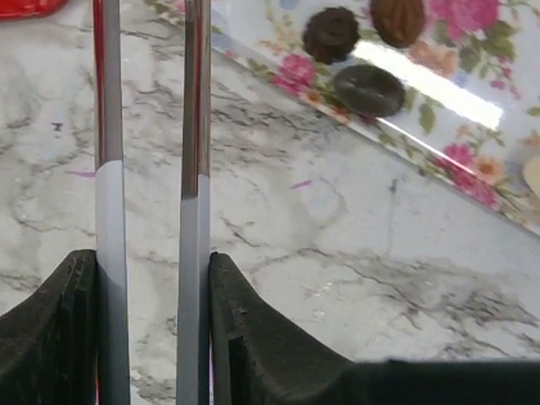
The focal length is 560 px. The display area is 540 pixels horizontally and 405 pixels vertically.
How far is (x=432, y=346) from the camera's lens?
339 mm

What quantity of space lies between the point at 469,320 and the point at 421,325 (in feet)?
0.087

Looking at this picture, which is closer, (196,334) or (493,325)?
(196,334)

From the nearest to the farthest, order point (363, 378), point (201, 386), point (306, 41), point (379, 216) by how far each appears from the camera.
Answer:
point (363, 378) < point (201, 386) < point (306, 41) < point (379, 216)

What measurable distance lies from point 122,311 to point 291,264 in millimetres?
211

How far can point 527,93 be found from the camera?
1.025 ft

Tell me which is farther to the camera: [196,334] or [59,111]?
[59,111]

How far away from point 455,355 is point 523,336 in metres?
0.038

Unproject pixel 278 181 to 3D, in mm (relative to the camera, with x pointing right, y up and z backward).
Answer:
(3, 12, -320)

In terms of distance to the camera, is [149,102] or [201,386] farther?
[149,102]

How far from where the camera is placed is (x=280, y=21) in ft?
0.990

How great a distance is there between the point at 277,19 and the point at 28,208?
0.592 feet

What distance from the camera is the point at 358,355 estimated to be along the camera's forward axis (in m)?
0.339

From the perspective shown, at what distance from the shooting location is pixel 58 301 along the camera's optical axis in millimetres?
98

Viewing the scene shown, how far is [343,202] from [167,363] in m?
0.143

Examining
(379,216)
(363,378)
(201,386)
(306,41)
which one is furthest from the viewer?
(379,216)

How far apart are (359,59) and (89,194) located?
16.9 cm

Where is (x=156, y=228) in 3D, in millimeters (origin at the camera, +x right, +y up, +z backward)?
(-67, -15, -323)

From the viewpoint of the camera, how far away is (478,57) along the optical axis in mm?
308

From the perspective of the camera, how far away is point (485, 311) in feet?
1.101

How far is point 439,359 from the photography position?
341mm

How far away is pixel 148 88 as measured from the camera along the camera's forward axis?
30.9 centimetres

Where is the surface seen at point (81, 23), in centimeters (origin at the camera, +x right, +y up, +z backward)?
(-10.7, 10.1, -30.1)
